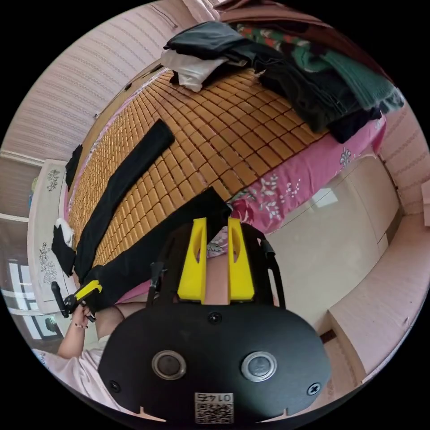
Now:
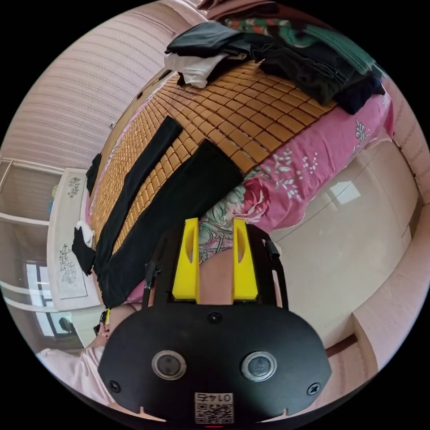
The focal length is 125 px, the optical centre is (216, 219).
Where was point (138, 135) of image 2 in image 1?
[123, 133]
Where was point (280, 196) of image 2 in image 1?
[262, 216]
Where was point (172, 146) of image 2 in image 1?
[161, 155]
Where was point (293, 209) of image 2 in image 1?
[272, 225]
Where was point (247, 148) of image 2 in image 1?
[237, 169]
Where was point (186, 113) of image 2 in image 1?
[177, 118]
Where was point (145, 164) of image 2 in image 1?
[132, 170]
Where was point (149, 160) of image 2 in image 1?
[136, 167]
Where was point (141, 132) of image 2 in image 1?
[127, 130]
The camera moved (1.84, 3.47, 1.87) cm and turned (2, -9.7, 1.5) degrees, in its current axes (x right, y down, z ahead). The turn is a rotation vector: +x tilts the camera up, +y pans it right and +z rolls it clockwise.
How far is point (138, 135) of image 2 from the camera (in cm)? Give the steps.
In image 1: (123, 133)
Lens distortion: too large to triangulate
Depth ≈ 44.9 cm
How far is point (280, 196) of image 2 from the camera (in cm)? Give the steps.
In image 1: (262, 216)
Lens distortion: too large to triangulate
Depth ≈ 18.0 cm
